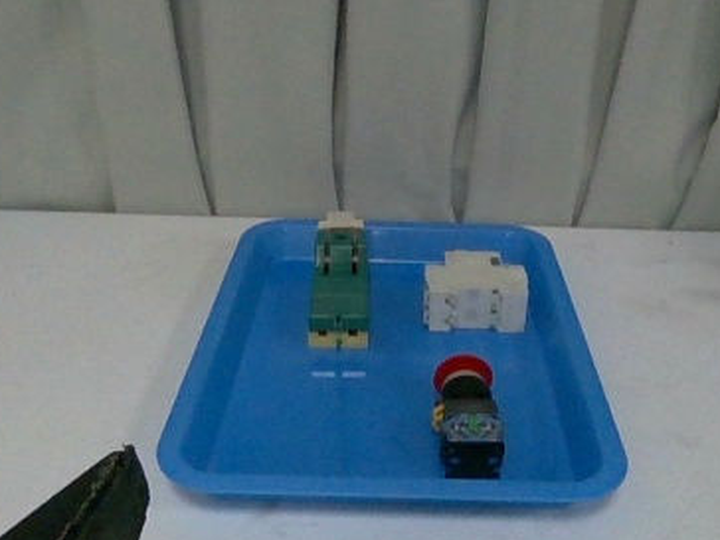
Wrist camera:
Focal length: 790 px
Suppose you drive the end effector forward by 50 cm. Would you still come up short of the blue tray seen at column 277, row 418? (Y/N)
N
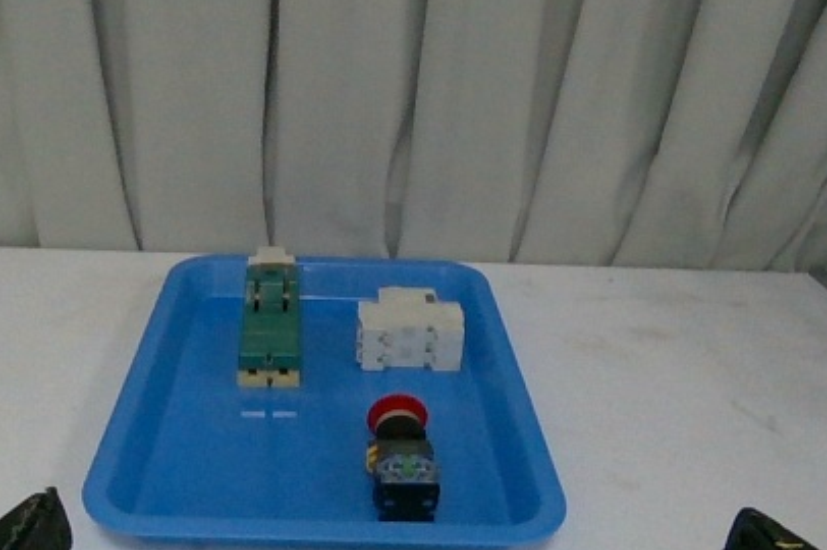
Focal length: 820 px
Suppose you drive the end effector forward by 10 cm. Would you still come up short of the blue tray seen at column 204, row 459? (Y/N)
Y
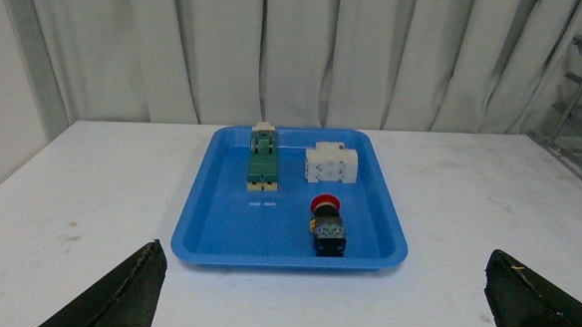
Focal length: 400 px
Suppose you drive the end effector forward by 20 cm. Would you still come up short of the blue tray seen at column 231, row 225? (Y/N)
Y
